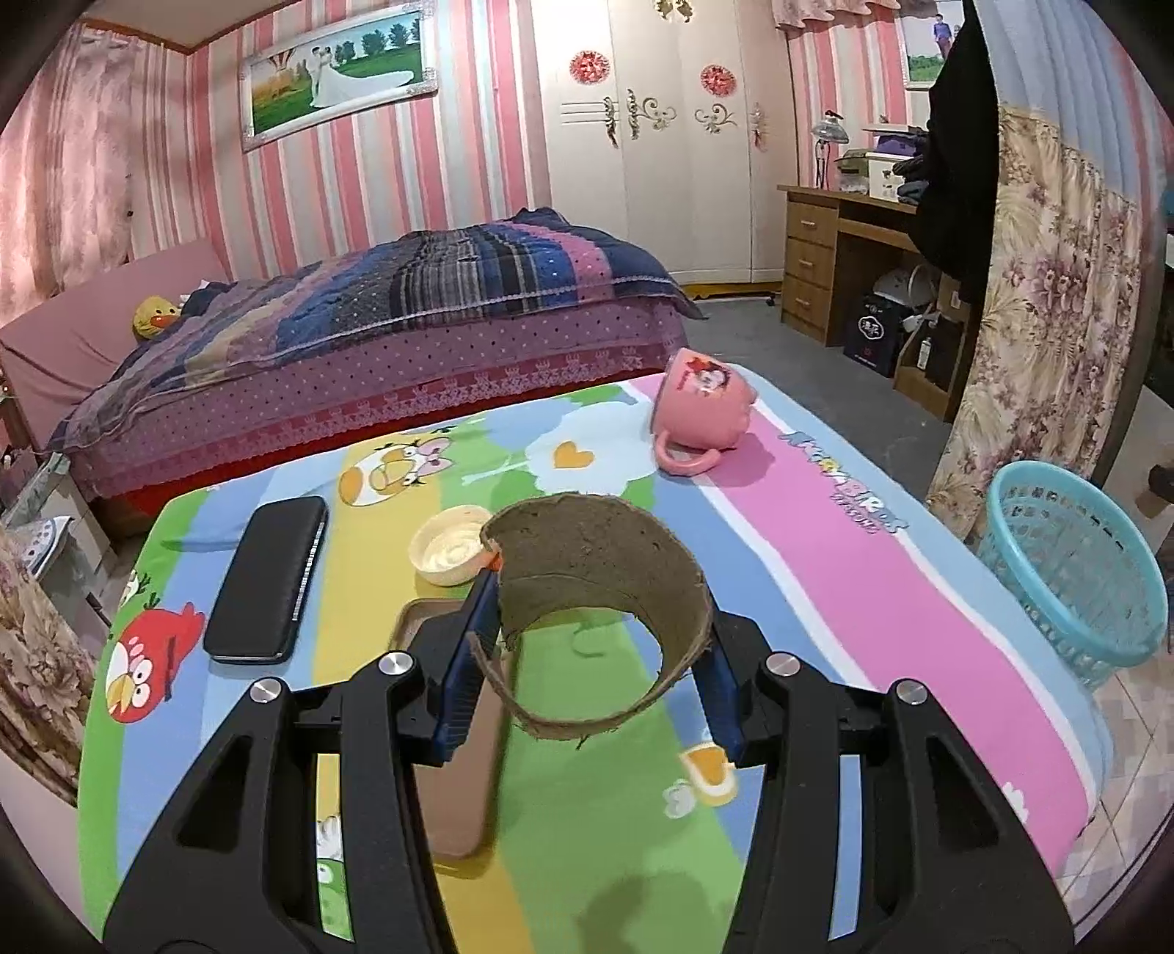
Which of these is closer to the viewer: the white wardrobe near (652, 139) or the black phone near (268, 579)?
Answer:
black phone
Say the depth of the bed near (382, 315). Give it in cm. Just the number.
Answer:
93.6
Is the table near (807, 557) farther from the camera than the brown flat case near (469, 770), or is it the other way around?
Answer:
table
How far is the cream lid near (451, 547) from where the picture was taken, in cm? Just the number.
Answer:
28.6
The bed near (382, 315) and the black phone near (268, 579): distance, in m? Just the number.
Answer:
0.839
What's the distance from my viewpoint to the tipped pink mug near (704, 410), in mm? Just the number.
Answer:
335
